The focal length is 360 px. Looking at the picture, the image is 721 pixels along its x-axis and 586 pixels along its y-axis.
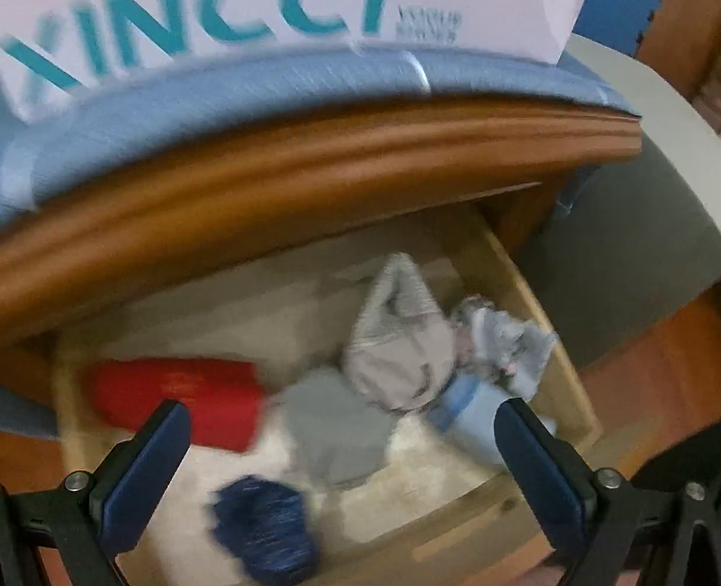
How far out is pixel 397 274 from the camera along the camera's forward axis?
279 millimetres

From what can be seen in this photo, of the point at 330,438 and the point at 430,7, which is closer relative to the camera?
the point at 430,7

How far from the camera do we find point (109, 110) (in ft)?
0.295

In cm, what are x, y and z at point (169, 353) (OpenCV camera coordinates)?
(-16.5, 5.3, 28.2)

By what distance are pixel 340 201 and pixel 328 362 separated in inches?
8.41

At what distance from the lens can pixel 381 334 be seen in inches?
10.34

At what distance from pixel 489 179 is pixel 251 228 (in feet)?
0.292

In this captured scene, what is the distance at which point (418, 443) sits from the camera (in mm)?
279

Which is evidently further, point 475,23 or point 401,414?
point 401,414

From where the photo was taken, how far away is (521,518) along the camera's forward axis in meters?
0.179

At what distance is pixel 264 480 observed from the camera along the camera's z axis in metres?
0.241

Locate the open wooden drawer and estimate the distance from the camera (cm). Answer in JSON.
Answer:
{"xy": [464, 540], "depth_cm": 18.6}

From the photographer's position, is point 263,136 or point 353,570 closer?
point 263,136

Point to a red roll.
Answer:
(180,397)

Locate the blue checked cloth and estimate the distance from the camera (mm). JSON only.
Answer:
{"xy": [49, 130], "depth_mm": 88}

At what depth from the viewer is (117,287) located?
3.63 inches

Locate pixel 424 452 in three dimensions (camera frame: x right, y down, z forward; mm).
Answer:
(53, 130, 276)

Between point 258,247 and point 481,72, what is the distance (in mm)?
109

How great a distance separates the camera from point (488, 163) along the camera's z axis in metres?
0.124

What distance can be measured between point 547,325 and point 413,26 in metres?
0.242
